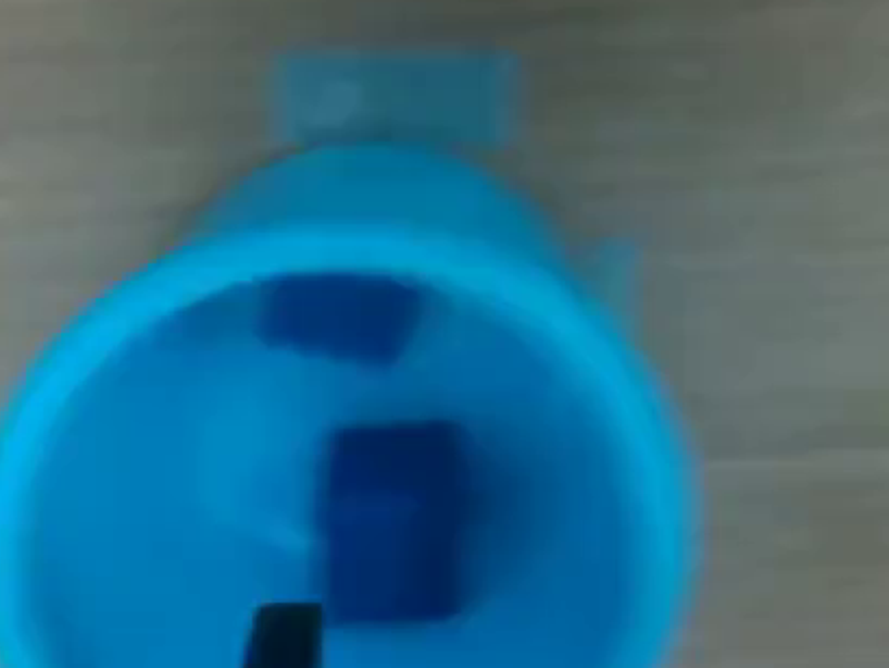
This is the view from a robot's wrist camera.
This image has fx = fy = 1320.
Find the depth of the dark blue cube at x=394, y=503. Measure in cm. Round it.
23
